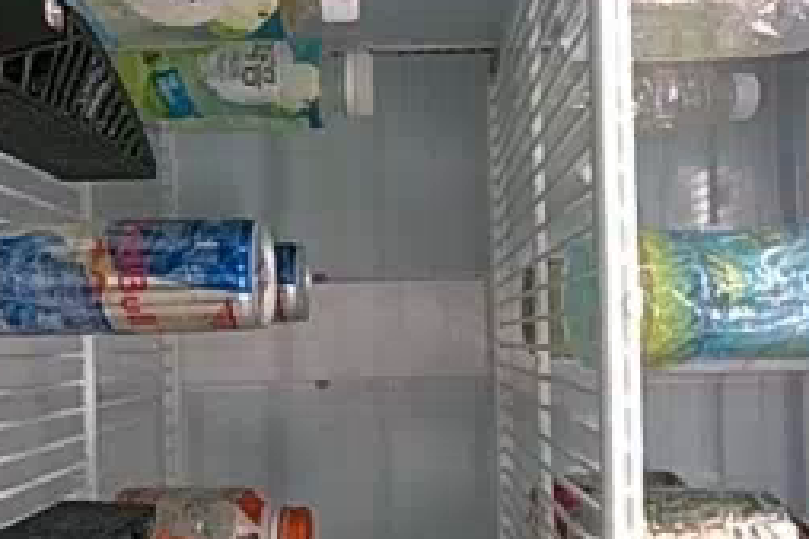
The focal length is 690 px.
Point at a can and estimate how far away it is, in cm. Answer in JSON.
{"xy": [157, 275], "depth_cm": 30.1}
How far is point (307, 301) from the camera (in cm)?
44.4
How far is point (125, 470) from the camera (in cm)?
55.0
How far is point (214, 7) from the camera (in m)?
0.301
